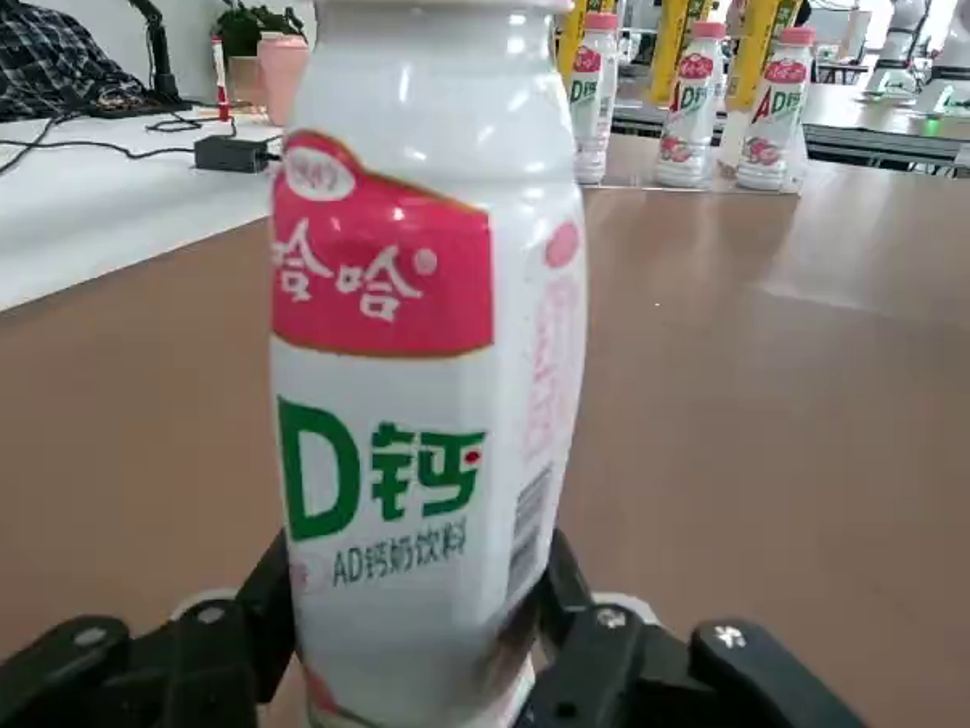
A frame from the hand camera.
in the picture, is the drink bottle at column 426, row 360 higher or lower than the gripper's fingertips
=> higher
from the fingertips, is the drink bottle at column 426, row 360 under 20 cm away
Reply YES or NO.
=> YES
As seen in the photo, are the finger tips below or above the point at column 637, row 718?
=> above
